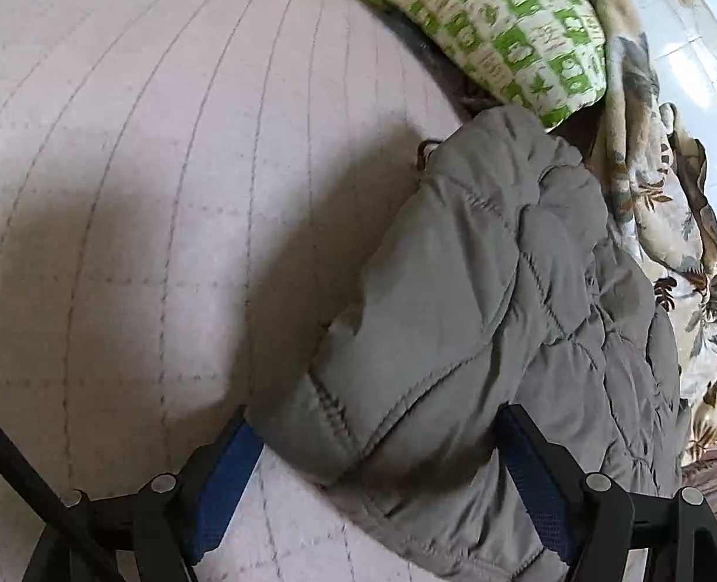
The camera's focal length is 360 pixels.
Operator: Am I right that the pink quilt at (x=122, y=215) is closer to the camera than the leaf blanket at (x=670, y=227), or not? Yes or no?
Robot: yes
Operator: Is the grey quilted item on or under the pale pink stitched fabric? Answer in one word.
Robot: On
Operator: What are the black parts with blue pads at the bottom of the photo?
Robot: They are the fingers of the gripper.
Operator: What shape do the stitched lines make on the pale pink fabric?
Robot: The stitched lines cross to form a grid of rectangles.
